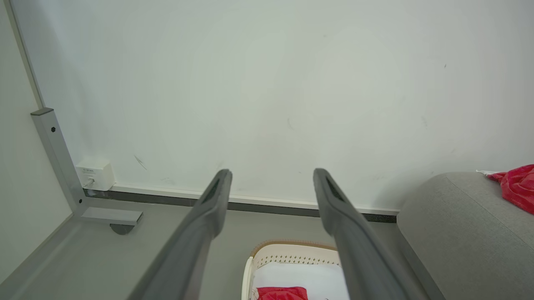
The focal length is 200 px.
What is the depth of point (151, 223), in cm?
67.9
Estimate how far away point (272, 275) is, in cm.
50.9
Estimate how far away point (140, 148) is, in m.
0.654
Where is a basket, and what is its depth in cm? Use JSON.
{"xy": [301, 252], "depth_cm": 52.7}
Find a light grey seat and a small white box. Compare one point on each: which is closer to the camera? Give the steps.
Light grey seat: at (468, 231), depth ≈ 45.6 cm
Small white box: at (93, 169), depth ≈ 63.2 cm
Comparison: 45.6 < 63.2
Closer: light grey seat
